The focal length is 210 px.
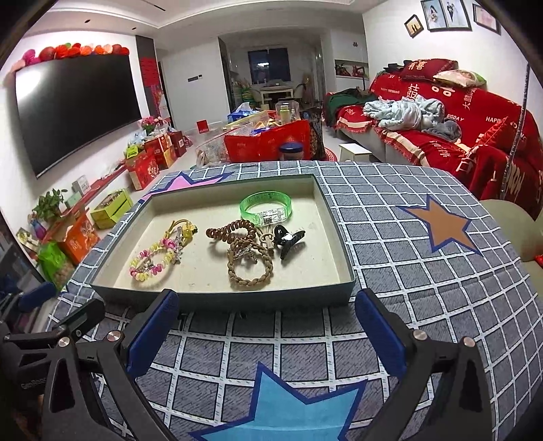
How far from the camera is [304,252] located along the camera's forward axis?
0.232 meters

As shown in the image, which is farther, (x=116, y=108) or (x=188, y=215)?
(x=116, y=108)

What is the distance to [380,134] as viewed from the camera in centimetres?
124.5

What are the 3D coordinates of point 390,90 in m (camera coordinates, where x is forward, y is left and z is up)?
(1.715, -1.467, 1.669)

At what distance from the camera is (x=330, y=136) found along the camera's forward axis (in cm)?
251.6

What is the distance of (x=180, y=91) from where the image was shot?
11.765 feet

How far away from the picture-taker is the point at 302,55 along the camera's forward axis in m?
3.933

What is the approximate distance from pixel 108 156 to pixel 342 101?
2.929 metres

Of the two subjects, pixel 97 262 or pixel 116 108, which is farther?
pixel 116 108

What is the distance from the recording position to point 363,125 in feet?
4.885

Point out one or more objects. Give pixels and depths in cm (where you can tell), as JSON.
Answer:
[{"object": "tray", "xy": [223, 300], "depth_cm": 16.7}, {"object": "translucent green bangle", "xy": [266, 205]}, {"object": "checked tablecloth", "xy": [424, 271], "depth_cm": 18.3}, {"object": "brown spiral hair tie", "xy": [230, 232]}]

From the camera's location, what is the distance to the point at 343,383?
119 mm

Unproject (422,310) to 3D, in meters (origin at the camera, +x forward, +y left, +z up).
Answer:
(0.150, -0.152, -0.076)

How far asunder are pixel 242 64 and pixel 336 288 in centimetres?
602.6

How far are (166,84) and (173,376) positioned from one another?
205.43 inches

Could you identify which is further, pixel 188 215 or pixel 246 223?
pixel 188 215

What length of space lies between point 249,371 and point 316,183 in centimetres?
25.4

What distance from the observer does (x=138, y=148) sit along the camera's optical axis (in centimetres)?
211.8
